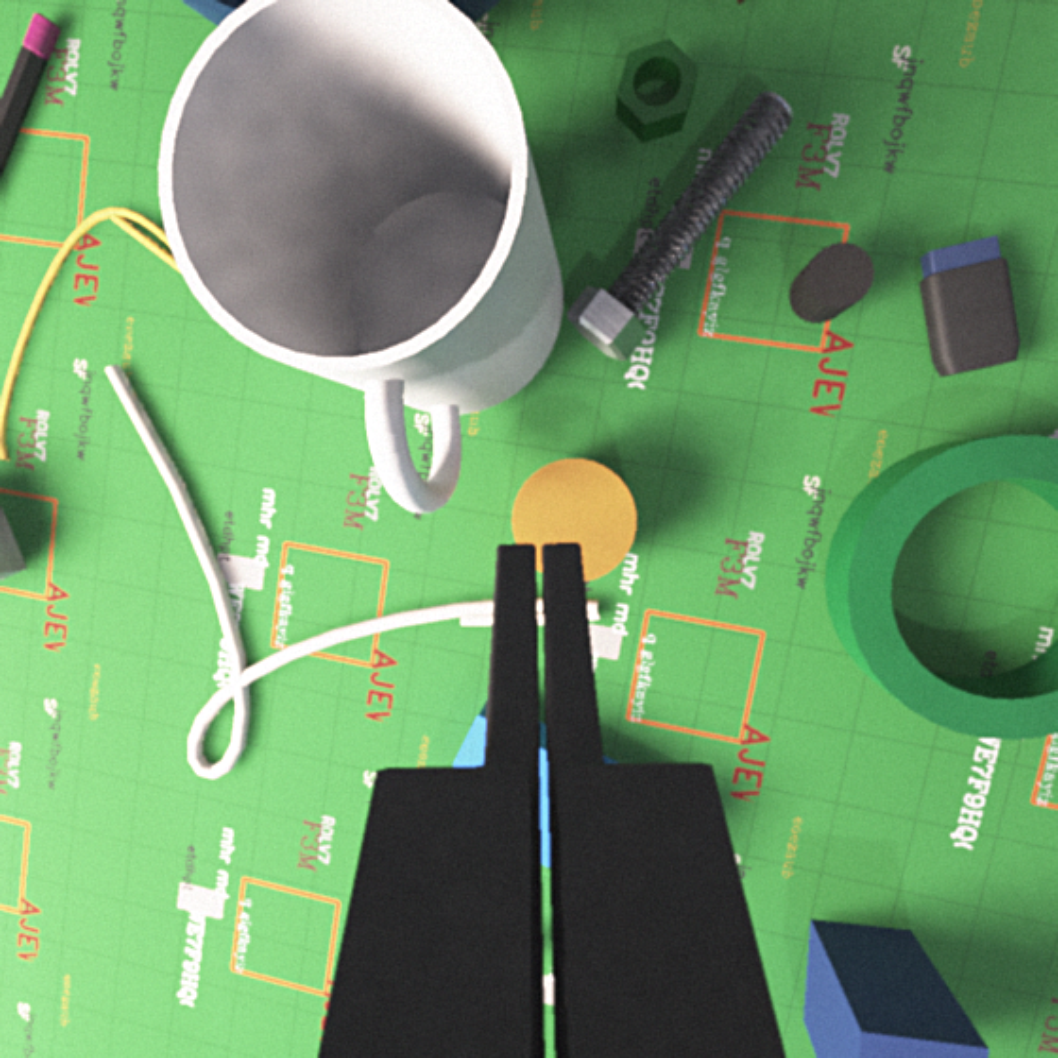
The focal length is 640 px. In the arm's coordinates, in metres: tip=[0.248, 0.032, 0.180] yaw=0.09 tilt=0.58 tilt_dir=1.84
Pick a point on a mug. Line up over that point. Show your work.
Mug: at (367, 212)
Spot straight below the gripper: (574, 528)
Gap right in the picture ≈ -0.077 m
Gap up in the picture ≈ 0.118 m
Picture right, in the arm's axes = (cos(yaw), sin(yaw)) = (cos(0.09), sin(0.09)) = (0.996, 0.090)
Picture up, in the arm's axes = (-sin(yaw), cos(yaw)) = (-0.090, 0.996)
Move = gap right * picture right + gap up * picture up = -0.077 * (0.996, 0.090) + 0.118 * (-0.090, 0.996) = (-0.087, 0.111) m
New position = tip + move = (0.248, 0.032) + (-0.087, 0.111) = (0.161, 0.143) m
Distance to move = sqrt((-0.087)^2 + 0.111^2) = 0.141 m
Lined up before moving (within 0.02 m)? 0.141 >= 0.02, so no
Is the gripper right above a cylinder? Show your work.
Cylinder: at (577, 512)
Spot straight below the gripper: (574, 528)
Gap right in the picture ≈ 0.001 m
Gap up in the picture ≈ 0.005 m
Picture right, in the arm's axes = (cos(yaw), sin(yaw)) = (cos(0.09), sin(0.09)) = (0.996, 0.090)
Picture up, in the arm's axes = (-sin(yaw), cos(yaw)) = (-0.090, 0.996)
Move = gap right * picture right + gap up * picture up = 0.001 * (0.996, 0.090) + 0.005 * (-0.090, 0.996) = (0.001, 0.005) m
New position = tip + move = (0.248, 0.032) + (0.001, 0.005) = (0.249, 0.037) m
Distance to move = sqrt(0.001^2 + 0.005^2) = 0.005 m
Lined up (within 0.02 m)? 0.005 < 0.02, so yes
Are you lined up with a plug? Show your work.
Plug: at (968, 307)
Spot straight below the gripper: (574, 528)
Gap right in the picture ≈ 0.137 m
Gap up in the picture ≈ 0.074 m
Picture right, in the arm's axes = (cos(yaw), sin(yaw)) = (cos(0.09), sin(0.09)) = (0.996, 0.090)
Picture up, in the arm's axes = (-sin(yaw), cos(yaw)) = (-0.090, 0.996)
Move = gap right * picture right + gap up * picture up = 0.137 * (0.996, 0.090) + 0.074 * (-0.090, 0.996) = (0.130, 0.086) m
New position = tip + move = (0.248, 0.032) + (0.130, 0.086) = (0.378, 0.118) m
Distance to move = sqrt(0.130^2 + 0.086^2) = 0.156 m
Lined up (within 0.02 m)? 0.156 >= 0.02, so no
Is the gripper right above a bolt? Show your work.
Bolt: at (679, 231)
Spot straight below the gripper: (574, 528)
Gap right in the picture ≈ 0.038 m
Gap up in the picture ≈ 0.103 m
Picture right, in the arm's axes = (cos(yaw), sin(yaw)) = (cos(0.09), sin(0.09)) = (0.996, 0.090)
Picture up, in the arm's axes = (-sin(yaw), cos(yaw)) = (-0.090, 0.996)
Move = gap right * picture right + gap up * picture up = 0.038 * (0.996, 0.090) + 0.103 * (-0.090, 0.996) = (0.029, 0.106) m
New position = tip + move = (0.248, 0.032) + (0.029, 0.106) = (0.277, 0.138) m
Distance to move = sqrt(0.029^2 + 0.106^2) = 0.110 m
Lined up (within 0.02 m)? 0.110 >= 0.02, so no
